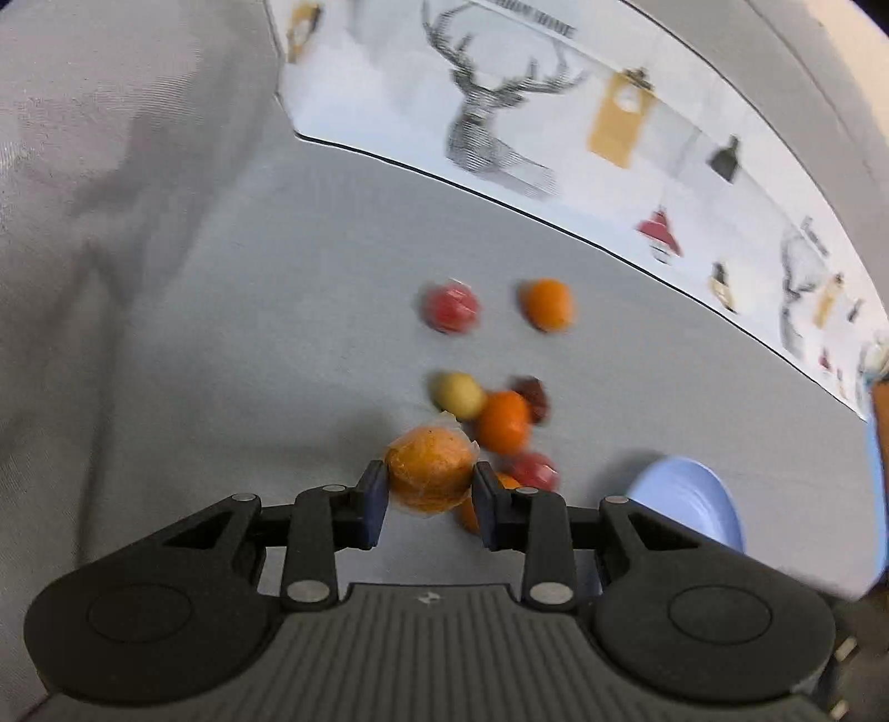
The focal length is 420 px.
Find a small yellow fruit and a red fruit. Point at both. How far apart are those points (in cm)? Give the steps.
Small yellow fruit: at (458, 394), depth: about 23.7 cm
Red fruit: at (452, 306), depth: about 25.6 cm
Offset across the image: about 5.3 cm
Depth offset = 25.6 - 23.7 = 1.9 cm
Straight-line distance = sqrt(offset across the image^2 + depth offset^2) = sqrt(5.3^2 + 1.9^2) = 5.6 cm
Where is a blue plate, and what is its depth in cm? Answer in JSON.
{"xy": [677, 487], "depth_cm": 28.5}
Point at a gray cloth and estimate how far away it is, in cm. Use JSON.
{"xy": [159, 179], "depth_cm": 16.1}
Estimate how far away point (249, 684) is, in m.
0.038
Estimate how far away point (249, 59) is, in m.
0.190
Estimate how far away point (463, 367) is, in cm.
26.9
